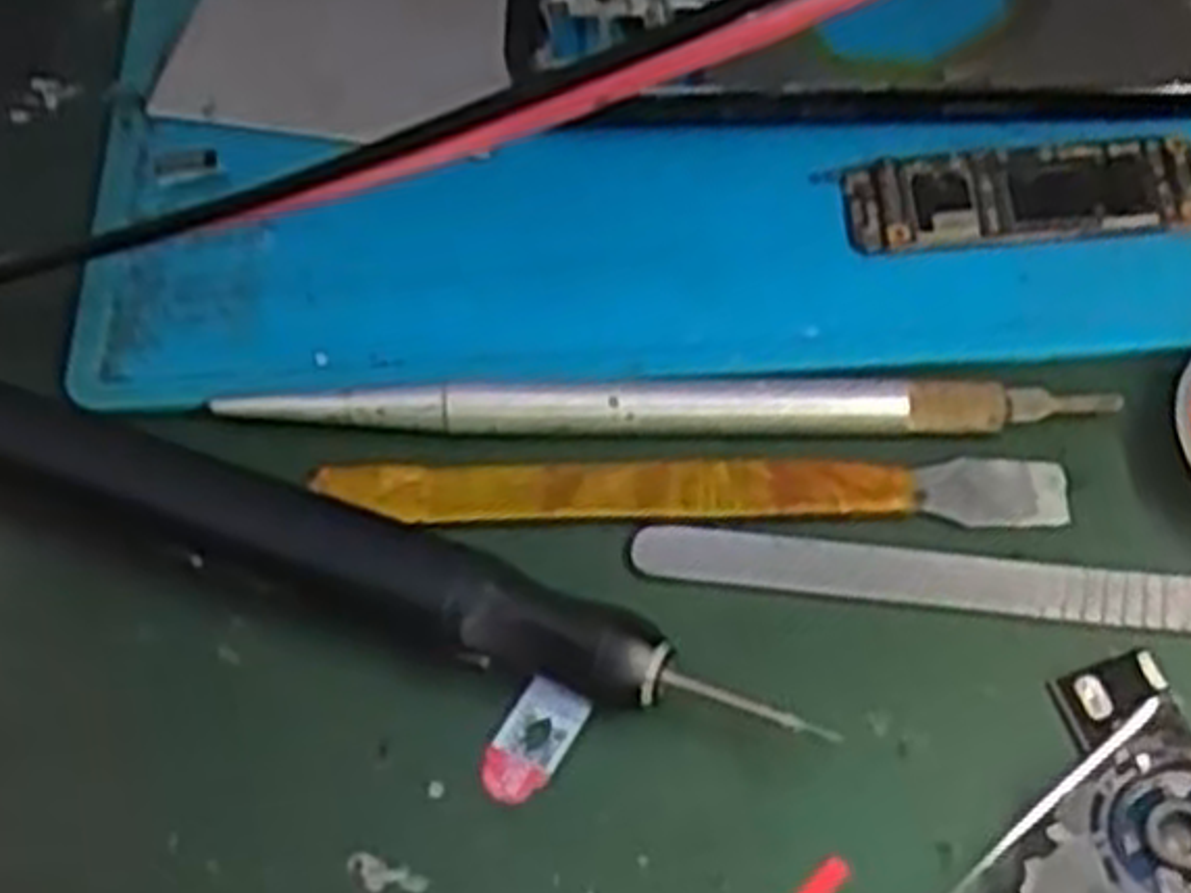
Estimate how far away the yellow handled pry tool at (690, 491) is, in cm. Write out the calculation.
Edges: (317, 491), (1068, 491)
Actual span parallel to the image plane ≈ 11.8 cm
Span in pixels = 1068 − 317 = 751 px
Focal length ≈ 1590 px
Depth = focal length × actual span / span in pixels = 1590 × 11.8 / 751 = 25.0 cm
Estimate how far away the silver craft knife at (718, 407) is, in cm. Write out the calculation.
Edges: (207, 407), (1119, 407)
Actual span parallel to the image plane ≈ 14.5 cm
Span in pixels = 1119 − 207 = 912 px
Depth = focal length × actual span / span in pixels = 1590 × 14.5 / 912 = 25.3 cm
